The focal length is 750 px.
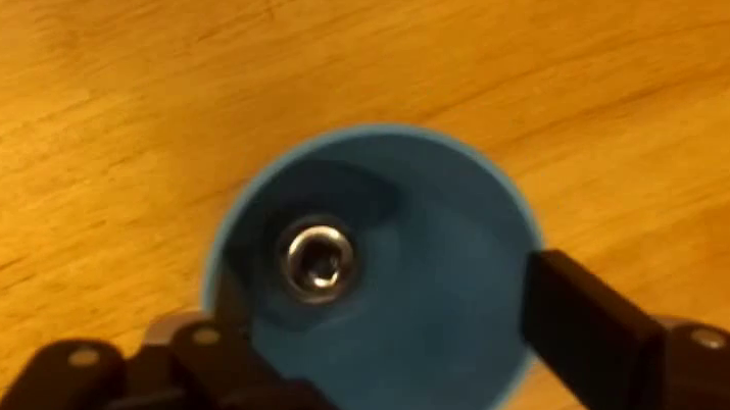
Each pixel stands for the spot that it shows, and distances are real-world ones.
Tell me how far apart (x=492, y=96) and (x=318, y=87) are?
0.06m

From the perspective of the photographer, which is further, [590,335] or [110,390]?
[590,335]

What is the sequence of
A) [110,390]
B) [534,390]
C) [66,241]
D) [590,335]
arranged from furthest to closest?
1. [534,390]
2. [66,241]
3. [590,335]
4. [110,390]

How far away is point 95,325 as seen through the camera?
228 mm

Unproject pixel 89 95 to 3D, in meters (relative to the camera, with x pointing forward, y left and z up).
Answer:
(0.224, 0.086, 0.034)

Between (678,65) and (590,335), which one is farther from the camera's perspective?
(678,65)

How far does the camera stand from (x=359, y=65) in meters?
0.25

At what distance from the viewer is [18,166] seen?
219mm

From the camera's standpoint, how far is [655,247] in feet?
0.93

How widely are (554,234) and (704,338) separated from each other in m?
0.14

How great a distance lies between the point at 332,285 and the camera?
0.24m

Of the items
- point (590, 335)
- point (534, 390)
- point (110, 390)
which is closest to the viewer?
point (110, 390)

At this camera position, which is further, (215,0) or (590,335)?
(215,0)

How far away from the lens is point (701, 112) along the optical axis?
28.5 centimetres

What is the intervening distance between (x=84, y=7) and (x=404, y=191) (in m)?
0.11

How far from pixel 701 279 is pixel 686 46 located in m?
0.08

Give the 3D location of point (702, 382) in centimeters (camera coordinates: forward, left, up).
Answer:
(11.1, -4.6, -2.5)

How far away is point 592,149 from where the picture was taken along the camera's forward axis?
27.4cm

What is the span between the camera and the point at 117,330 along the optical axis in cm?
23.0

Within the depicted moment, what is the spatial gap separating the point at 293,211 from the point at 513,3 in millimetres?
105

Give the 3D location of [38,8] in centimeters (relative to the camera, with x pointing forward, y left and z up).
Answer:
(21.8, 10.0, 6.0)

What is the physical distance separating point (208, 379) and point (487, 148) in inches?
6.90

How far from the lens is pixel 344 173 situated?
9.13 inches
